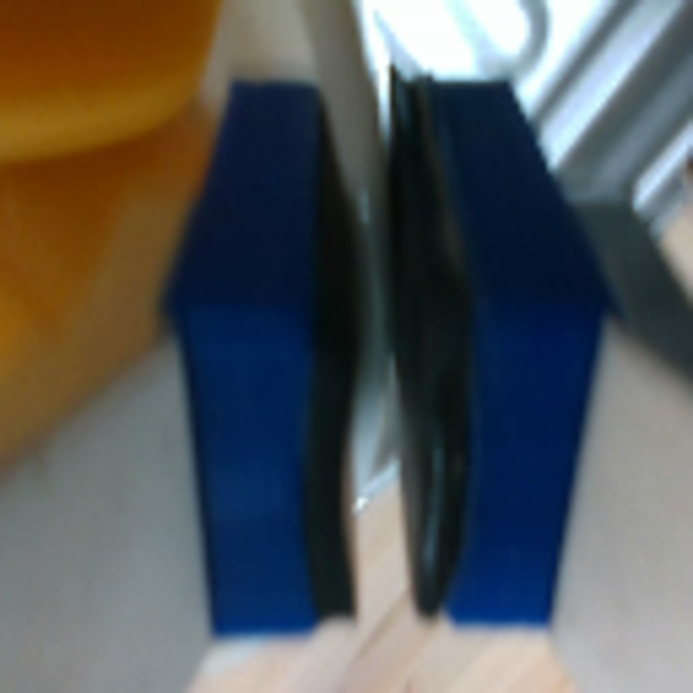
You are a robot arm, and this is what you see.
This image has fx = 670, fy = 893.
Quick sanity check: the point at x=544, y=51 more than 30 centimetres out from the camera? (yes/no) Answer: no
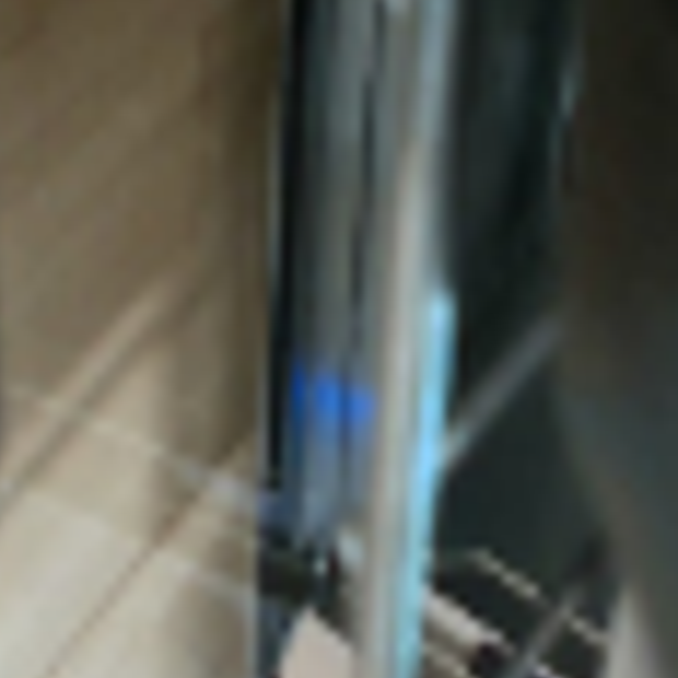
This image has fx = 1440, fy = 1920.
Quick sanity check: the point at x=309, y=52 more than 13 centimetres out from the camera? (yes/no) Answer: yes
